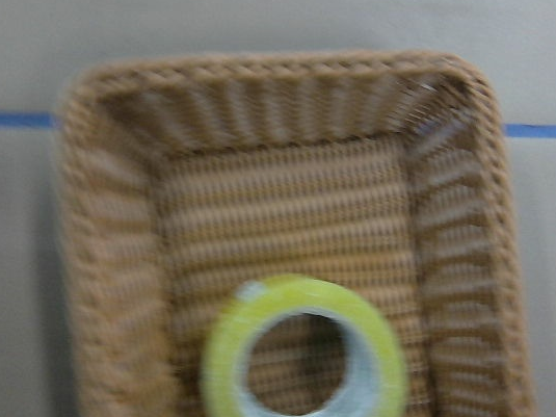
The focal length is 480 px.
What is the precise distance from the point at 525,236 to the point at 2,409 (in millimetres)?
364

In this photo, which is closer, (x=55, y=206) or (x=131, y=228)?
(x=131, y=228)

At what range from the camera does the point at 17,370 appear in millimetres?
297

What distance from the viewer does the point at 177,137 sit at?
300 mm

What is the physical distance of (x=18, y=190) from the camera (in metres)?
0.304

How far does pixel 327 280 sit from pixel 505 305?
4.22 inches

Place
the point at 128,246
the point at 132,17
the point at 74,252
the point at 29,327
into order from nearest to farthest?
1. the point at 74,252
2. the point at 128,246
3. the point at 29,327
4. the point at 132,17

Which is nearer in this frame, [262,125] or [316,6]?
[262,125]

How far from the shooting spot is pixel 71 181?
0.249 meters

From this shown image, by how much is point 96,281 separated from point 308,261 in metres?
0.132

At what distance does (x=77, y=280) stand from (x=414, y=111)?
221 mm

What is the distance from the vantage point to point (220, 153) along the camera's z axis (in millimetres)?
313

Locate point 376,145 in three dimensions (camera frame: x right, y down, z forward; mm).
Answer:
(67, -43, 325)

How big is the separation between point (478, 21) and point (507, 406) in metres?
0.264

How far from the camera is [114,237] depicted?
267 mm

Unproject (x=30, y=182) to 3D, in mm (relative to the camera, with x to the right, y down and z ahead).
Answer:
(-155, -16, 306)

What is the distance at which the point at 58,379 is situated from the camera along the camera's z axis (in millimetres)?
299

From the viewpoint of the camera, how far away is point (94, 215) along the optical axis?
25.3cm

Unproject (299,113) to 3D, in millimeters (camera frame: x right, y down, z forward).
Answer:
(13, -58, 296)

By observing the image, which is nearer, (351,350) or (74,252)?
(74,252)

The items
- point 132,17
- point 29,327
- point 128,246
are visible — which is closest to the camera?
point 128,246

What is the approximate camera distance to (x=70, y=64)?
315mm

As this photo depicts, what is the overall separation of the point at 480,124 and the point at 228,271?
0.581 ft
